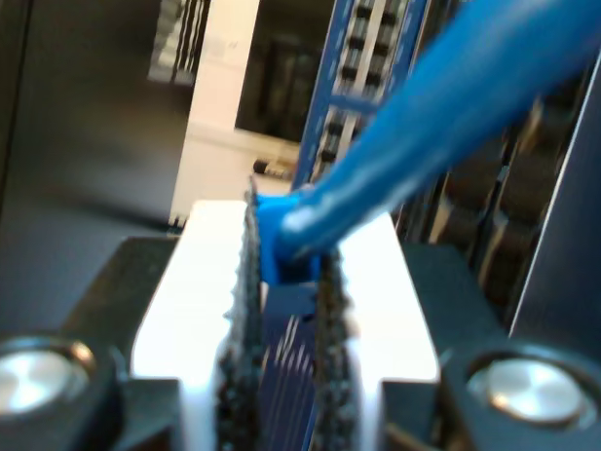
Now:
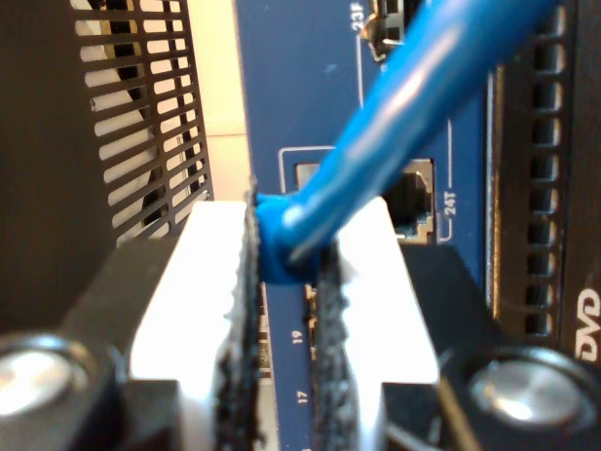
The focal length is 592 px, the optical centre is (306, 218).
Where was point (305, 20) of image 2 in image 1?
out of view
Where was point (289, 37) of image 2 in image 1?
out of view
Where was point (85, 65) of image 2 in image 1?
out of view
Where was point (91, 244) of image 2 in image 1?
[141, 52]
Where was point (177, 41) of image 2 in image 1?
out of view
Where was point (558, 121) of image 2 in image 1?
out of view
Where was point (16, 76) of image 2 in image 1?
out of view
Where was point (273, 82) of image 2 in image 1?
out of view
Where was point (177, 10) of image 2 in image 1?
out of view
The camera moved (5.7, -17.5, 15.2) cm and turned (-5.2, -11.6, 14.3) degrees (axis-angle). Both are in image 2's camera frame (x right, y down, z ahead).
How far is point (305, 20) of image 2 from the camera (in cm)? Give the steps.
Match in image 1: out of view, so can't triangulate
Depth by eye ≈ 11.0 cm
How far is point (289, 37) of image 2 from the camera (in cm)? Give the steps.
Match in image 1: out of view, so can't triangulate
Depth by eye ≈ 11.1 cm
